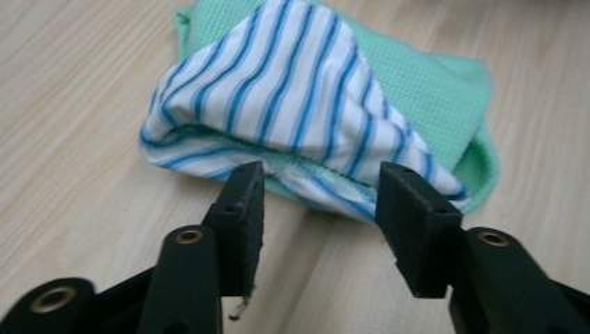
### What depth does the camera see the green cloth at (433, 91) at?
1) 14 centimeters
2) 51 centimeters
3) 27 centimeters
1

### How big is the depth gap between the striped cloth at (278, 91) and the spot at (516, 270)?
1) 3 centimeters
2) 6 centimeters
2

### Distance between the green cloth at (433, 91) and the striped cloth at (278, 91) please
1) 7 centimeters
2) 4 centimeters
1

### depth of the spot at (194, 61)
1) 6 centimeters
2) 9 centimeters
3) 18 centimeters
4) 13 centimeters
4

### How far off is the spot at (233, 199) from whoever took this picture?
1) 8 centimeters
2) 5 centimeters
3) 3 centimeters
1

